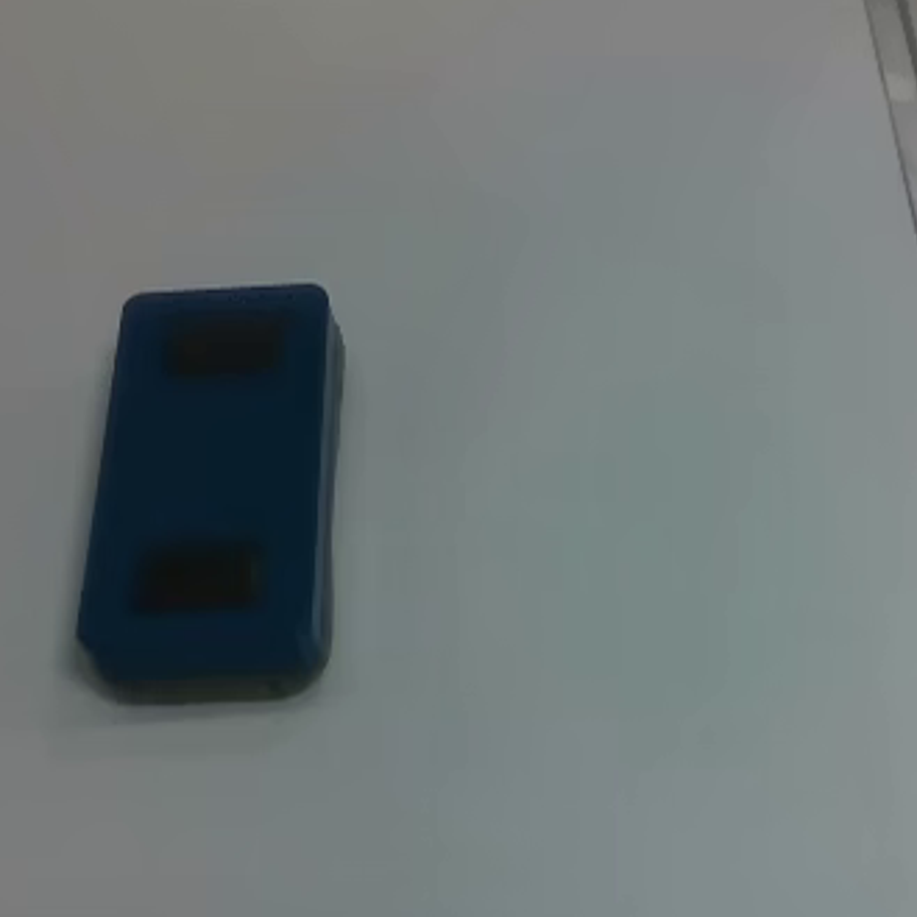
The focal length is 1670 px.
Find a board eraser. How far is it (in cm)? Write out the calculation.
Location: (207, 595)
Edge pixels: (98, 485), (332, 495)
Apparent span = √((332 − 98)² + (495 − 485)²) = 234 px
Physical span ≈ 5.6 cm
Distance from the camera = focal length × physical span / apparent span = 1670 × 5.6 / 234 = 40.0 cm
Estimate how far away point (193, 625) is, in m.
0.377
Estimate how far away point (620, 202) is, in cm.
48.7
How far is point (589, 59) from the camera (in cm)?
52.6
